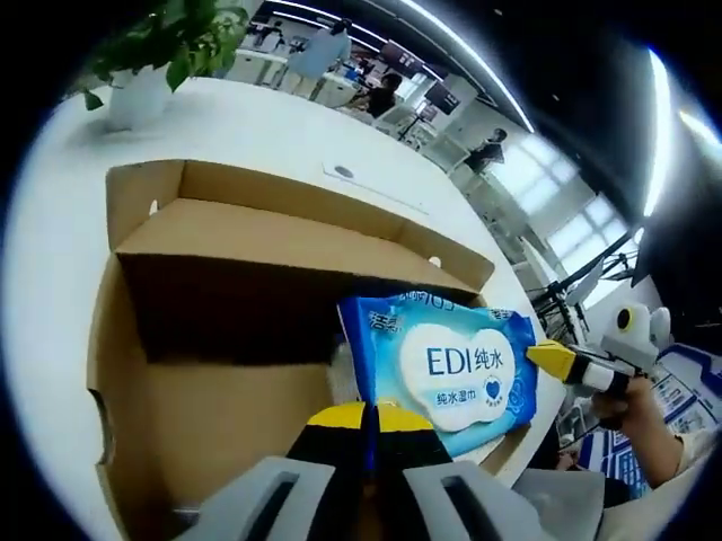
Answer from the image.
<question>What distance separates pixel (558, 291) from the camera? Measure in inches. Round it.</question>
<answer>Around 31 inches</answer>
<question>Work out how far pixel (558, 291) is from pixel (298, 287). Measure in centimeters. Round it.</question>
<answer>Around 108 centimeters</answer>
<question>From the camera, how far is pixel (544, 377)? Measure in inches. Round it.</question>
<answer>Around 19 inches</answer>
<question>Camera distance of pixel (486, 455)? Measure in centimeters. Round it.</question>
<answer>Around 14 centimeters</answer>
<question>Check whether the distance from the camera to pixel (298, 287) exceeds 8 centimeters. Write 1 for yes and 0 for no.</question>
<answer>1</answer>
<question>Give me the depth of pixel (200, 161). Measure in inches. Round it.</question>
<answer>Around 6 inches</answer>
